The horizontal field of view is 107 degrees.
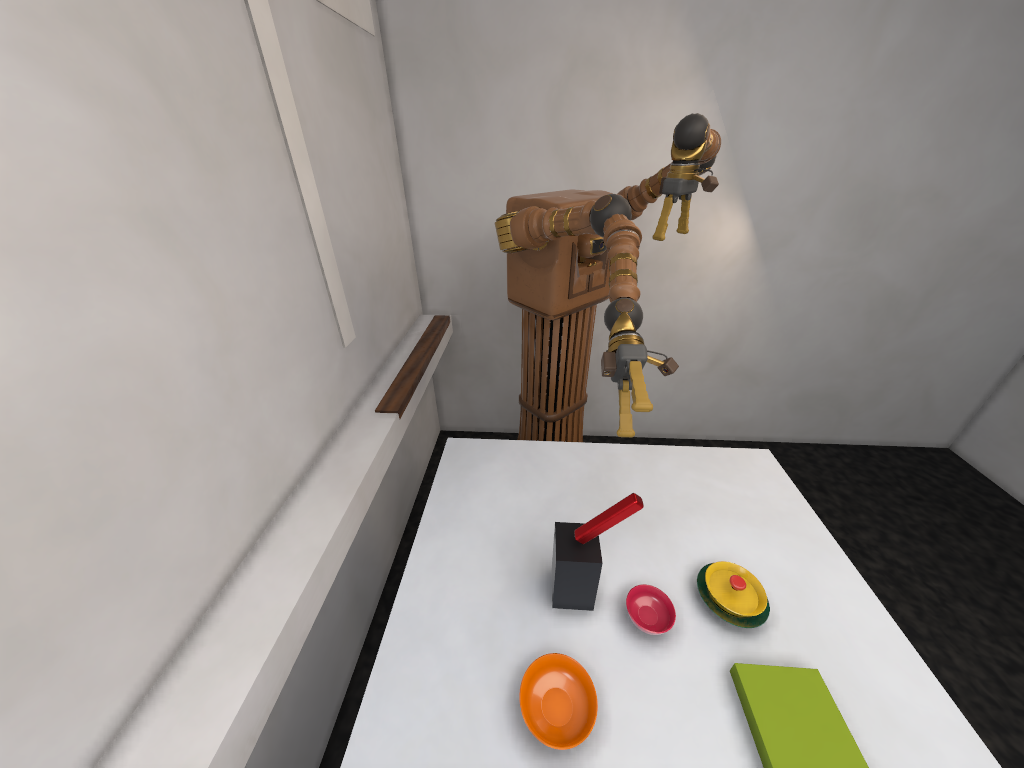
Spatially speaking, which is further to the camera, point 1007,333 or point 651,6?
point 1007,333

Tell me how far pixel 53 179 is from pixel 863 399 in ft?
10.262

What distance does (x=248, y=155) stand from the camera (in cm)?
82.1

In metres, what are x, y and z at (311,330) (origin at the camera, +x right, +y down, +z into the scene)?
(-0.565, -0.151, 1.065)

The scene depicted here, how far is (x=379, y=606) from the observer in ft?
5.129

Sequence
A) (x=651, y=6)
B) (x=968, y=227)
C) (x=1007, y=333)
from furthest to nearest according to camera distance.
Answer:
(x=1007, y=333) > (x=968, y=227) > (x=651, y=6)

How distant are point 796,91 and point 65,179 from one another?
6.996ft

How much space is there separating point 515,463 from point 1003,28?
2.293 m

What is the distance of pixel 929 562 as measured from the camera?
1689 millimetres

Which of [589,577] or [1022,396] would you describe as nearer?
[589,577]

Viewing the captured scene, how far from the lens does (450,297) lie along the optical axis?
6.608 ft

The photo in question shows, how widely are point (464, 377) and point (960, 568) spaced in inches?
98.23

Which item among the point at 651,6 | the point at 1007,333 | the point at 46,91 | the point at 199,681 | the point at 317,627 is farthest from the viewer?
the point at 1007,333

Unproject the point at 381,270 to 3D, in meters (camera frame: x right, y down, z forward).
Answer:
(-0.526, -0.458, 1.523)

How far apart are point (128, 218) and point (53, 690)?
26.56 inches

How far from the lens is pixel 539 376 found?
4.795 feet

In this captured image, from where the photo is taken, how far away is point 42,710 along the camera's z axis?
19.60 inches

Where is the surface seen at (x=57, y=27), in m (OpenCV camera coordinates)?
(-0.596, -0.467, 0.495)

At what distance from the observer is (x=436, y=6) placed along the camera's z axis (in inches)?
55.35

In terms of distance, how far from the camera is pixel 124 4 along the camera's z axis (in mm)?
573

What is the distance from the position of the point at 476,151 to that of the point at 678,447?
1.468m

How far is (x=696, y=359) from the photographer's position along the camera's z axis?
2107 mm
